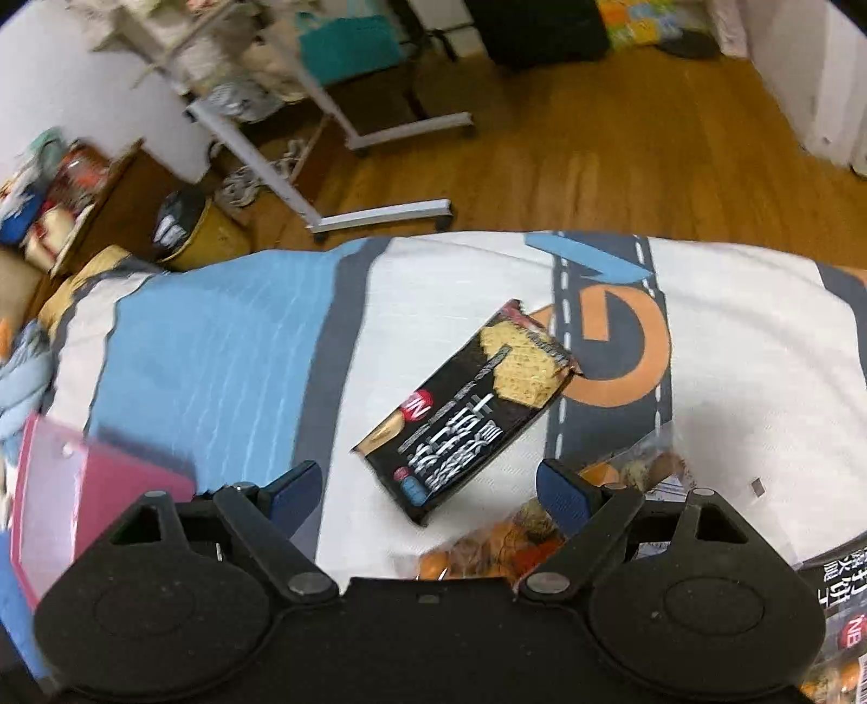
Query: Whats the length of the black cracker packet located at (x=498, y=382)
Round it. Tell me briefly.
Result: At full length, the black cracker packet located at (x=498, y=382) measures close to 0.11m.
